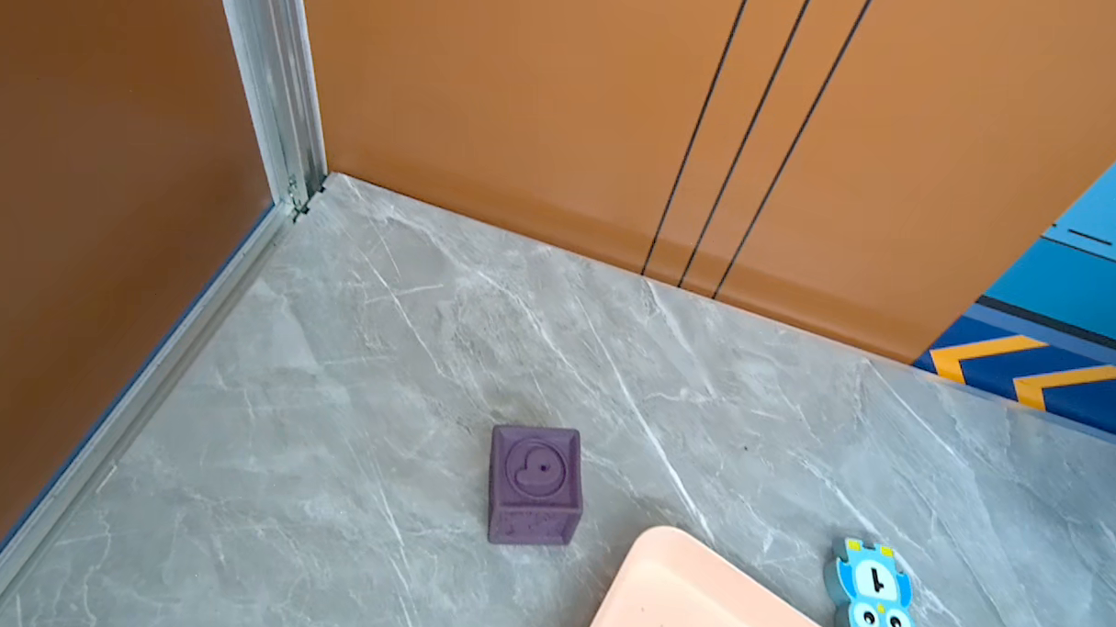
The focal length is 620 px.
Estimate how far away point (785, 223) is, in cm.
51.5
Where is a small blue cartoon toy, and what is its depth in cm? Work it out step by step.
Location: (869, 587)
Edge pixels: (837, 603), (911, 594)
Apparent size = √((911 - 837)² + (603 - 594)²) = 75 px
True size ≈ 5.3 cm
Depth = focal length × true size / apparent size = 620 × 5.3 / 75 = 43.8 cm
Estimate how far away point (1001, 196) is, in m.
0.457
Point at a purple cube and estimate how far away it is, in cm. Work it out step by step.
Location: (533, 491)
Edge pixels: (535, 543), (536, 428)
Apparent size = √((536 - 535)² + (543 - 428)²) = 115 px
True size ≈ 7.0 cm
Depth = focal length × true size / apparent size = 620 × 7.0 / 115 = 37.7 cm
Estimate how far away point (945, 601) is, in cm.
44.3
